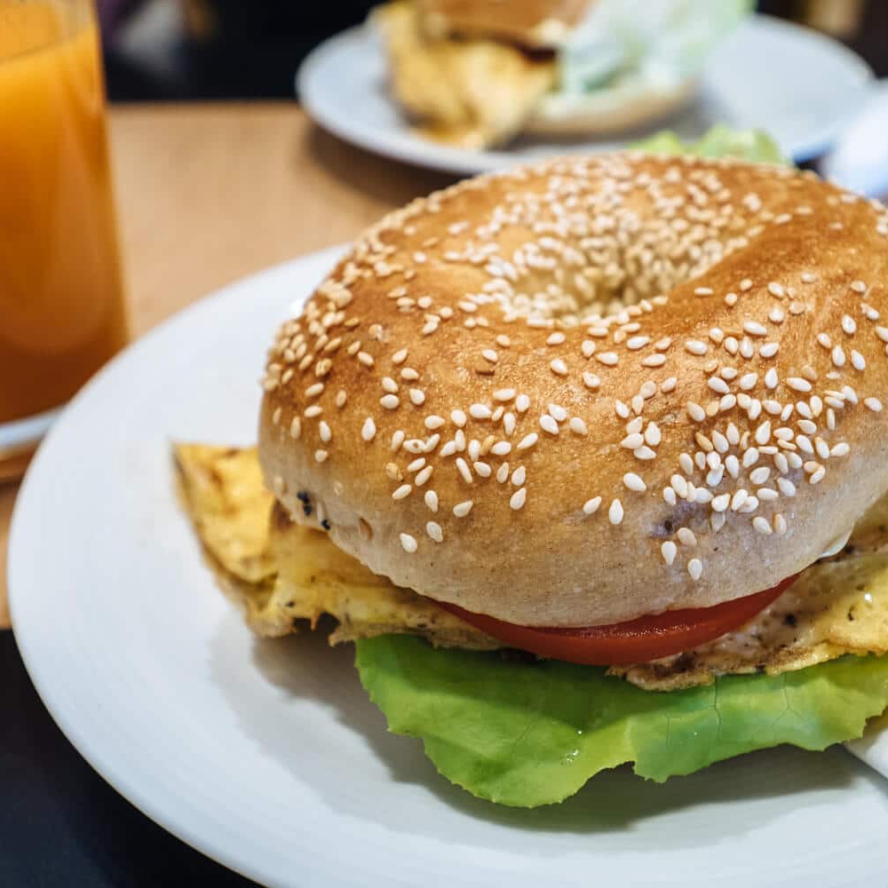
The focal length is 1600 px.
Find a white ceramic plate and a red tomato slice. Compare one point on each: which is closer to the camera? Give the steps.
White ceramic plate: pixel (729, 92), depth ≈ 52.2 cm
Red tomato slice: pixel (628, 632), depth ≈ 25.7 cm
Compare the depths: 25.7 < 52.2
Closer to the camera: red tomato slice
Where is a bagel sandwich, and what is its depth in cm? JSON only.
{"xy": [634, 471], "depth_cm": 24.8}
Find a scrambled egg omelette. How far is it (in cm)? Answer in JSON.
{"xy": [834, 607], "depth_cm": 26.8}
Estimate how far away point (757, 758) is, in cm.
26.0
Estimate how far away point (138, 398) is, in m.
0.329
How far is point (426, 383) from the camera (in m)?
0.262
